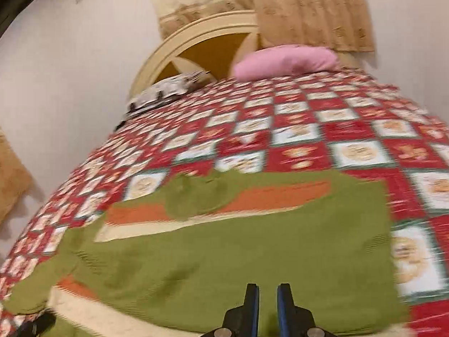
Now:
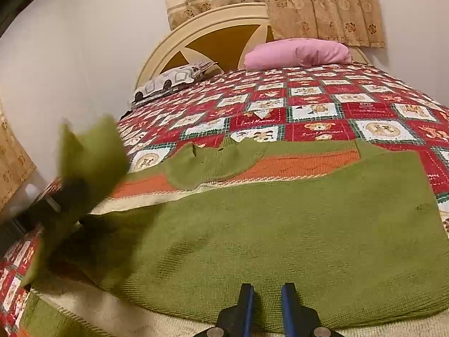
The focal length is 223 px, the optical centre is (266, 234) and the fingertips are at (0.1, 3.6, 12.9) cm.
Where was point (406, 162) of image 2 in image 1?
[369, 193]
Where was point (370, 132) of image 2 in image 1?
[346, 156]
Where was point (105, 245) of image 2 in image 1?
[112, 268]
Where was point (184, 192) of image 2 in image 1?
[178, 223]
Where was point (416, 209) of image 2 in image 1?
[370, 240]
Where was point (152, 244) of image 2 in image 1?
[153, 268]
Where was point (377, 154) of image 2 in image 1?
[344, 187]
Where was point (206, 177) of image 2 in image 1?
[196, 210]
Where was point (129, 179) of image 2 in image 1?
[129, 206]
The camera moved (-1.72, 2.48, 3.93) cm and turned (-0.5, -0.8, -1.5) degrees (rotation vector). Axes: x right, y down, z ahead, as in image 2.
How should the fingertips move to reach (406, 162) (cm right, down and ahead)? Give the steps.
Same point in image 1: (369, 193)
Lens distortion: too large to triangulate
Depth ≈ 17.4 cm
Right of the camera ≈ 13.2 cm
Down from the camera ≈ -6.9 cm
Offset = (right, down, depth) − fingertips = (13.2, -6.9, 17.4) − (0.1, 3.6, 12.9) = (13.1, -10.5, 4.5) cm
Between the fingers? no
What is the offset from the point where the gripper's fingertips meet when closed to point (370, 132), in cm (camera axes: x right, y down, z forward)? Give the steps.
Same point in image 1: (346, 156)
Lens distortion: too large to triangulate
Depth ≈ 25.0 cm
Right of the camera ≈ 13.8 cm
Down from the camera ≈ -13.6 cm
Offset = (right, down, depth) − fingertips = (13.8, -13.6, 25.0) − (0.1, 3.6, 12.9) = (13.7, -17.2, 12.1) cm
Between the fingers? no
